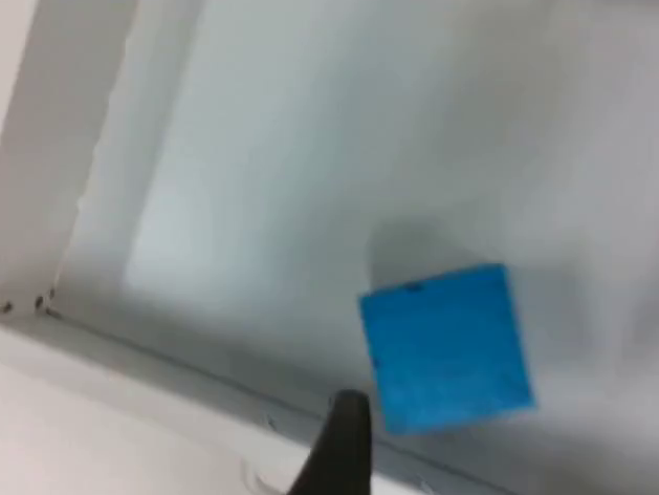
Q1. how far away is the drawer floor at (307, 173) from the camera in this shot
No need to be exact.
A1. roughly 275 millimetres

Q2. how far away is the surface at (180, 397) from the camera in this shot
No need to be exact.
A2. roughly 234 millimetres

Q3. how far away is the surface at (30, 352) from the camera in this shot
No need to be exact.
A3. roughly 243 millimetres

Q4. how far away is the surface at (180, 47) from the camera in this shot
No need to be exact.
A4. roughly 289 millimetres

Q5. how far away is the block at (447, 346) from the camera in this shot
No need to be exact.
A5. roughly 212 millimetres

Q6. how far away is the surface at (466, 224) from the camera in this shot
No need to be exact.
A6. roughly 263 millimetres

